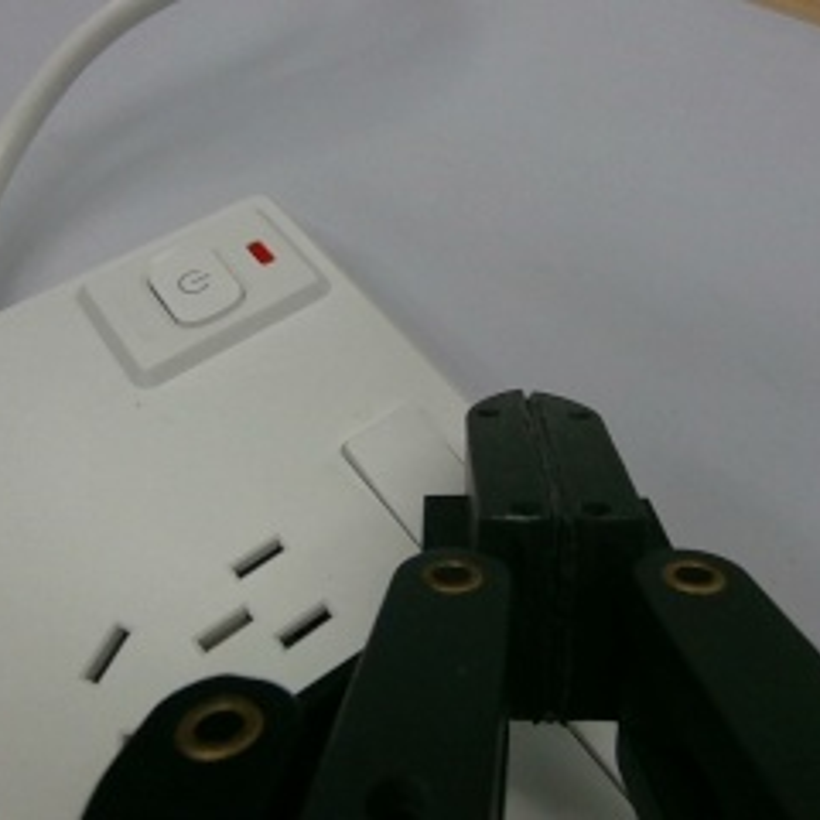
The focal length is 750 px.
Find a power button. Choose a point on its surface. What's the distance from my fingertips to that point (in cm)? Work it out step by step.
Where the fingertips would meet: pixel (518, 452), depth ≈ 11.2 cm
Power button: pixel (196, 288), depth ≈ 13.2 cm
Forward = object depth − fingertip depth = 13.2 − 11.2 = 2.0 cm
Right of the fingertips ≈ -5.6 cm
Down from the fingertips ≈ -2.8 cm
Straight-line distance = √(forward² + right² + down²) = √(2.0² + (-5.6)² + (-2.8)²) = 6.6 cm
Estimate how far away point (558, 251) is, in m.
0.178
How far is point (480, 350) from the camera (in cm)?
16.1
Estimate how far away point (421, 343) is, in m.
0.161
